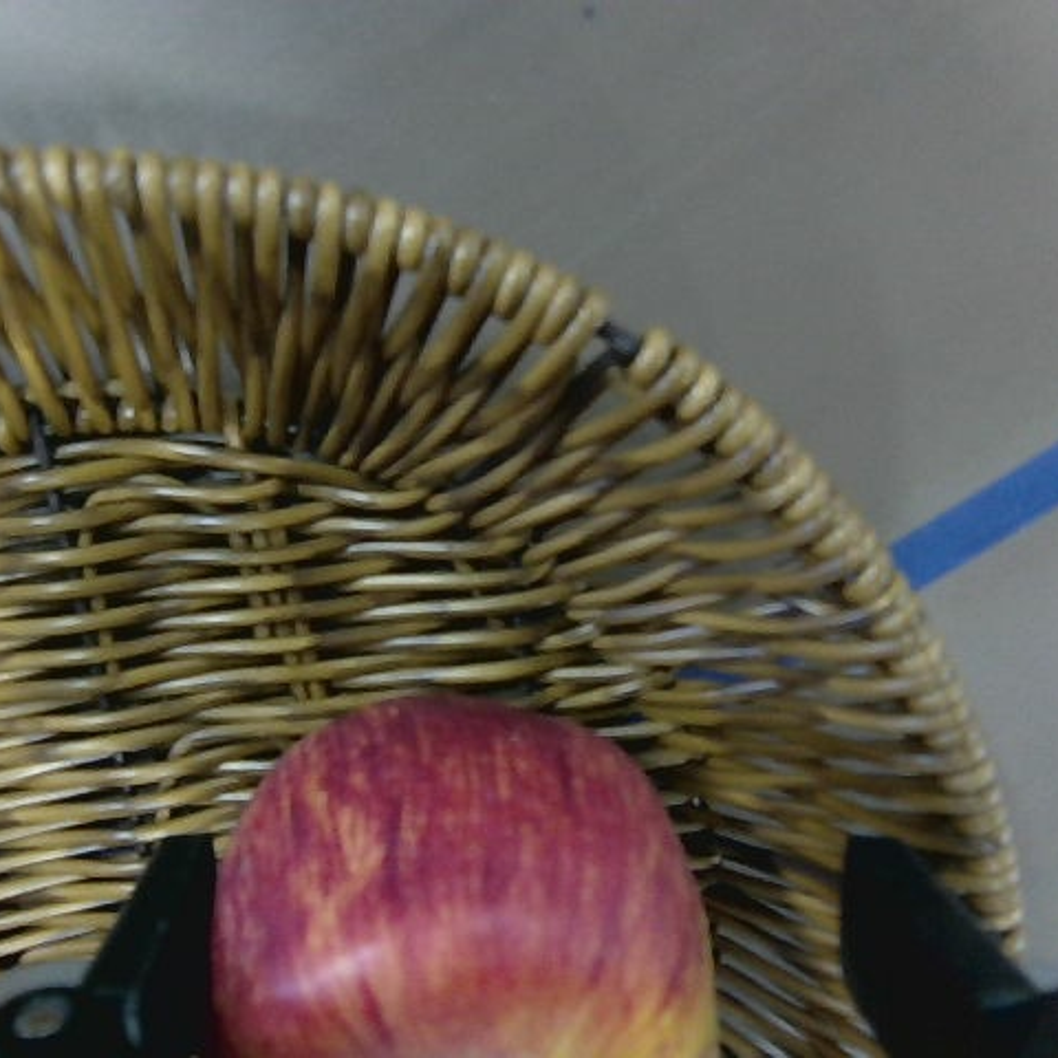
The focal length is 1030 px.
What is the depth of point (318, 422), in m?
0.160
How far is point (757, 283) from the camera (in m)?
0.166
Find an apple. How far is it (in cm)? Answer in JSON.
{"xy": [461, 882], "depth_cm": 11.3}
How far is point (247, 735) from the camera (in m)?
0.177
